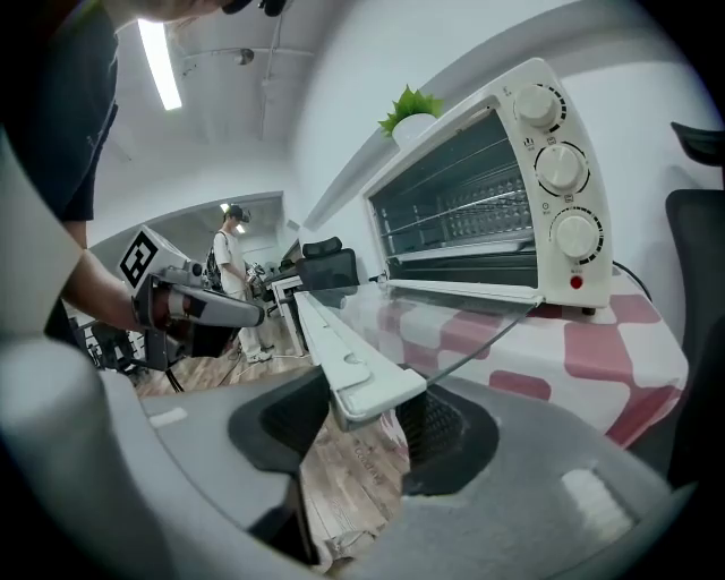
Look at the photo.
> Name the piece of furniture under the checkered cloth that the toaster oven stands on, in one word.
Table
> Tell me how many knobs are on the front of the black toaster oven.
Three, but the oven is white, not black.
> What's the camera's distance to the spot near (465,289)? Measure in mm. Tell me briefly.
234 mm from the camera.
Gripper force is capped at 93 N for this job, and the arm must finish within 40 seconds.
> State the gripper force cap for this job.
93 N
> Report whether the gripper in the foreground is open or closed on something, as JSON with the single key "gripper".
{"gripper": "closed"}
